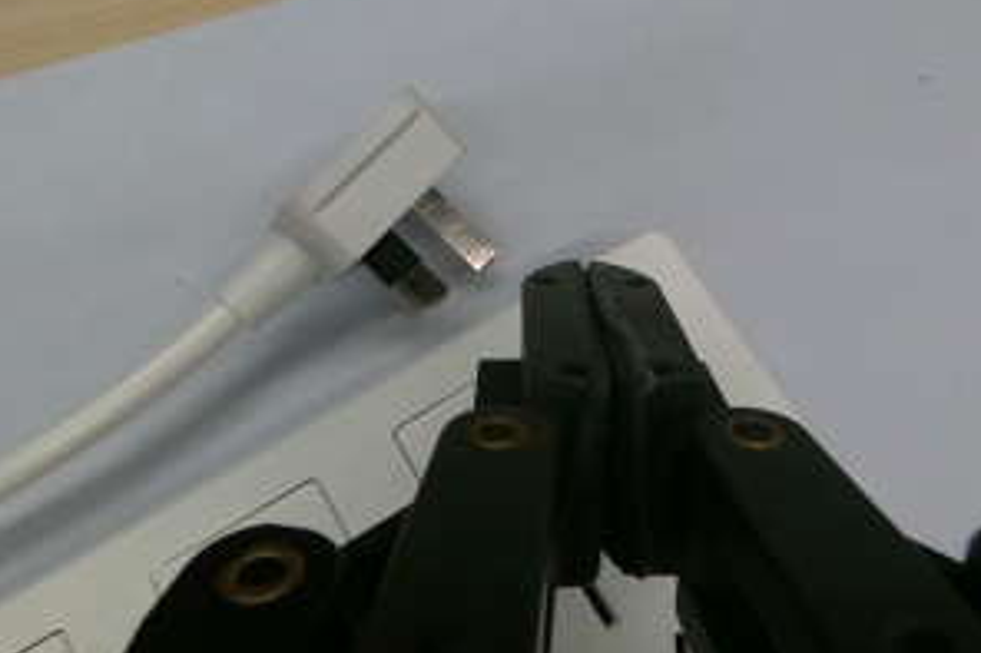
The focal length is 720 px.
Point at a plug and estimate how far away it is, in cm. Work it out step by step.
Location: (376, 187)
Opposite edges: (308, 183), (418, 306)
Span in pixels = sqrt((418 - 308)^2 + (306 - 183)^2) = 165 px
Real span: about 3.2 cm
Distance from the camera = focal length * real span / span in pixels = 720 * 3.2 / 165 = 14.0 cm
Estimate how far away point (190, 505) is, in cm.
11.8
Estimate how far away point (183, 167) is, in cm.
16.4
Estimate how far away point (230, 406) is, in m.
0.148
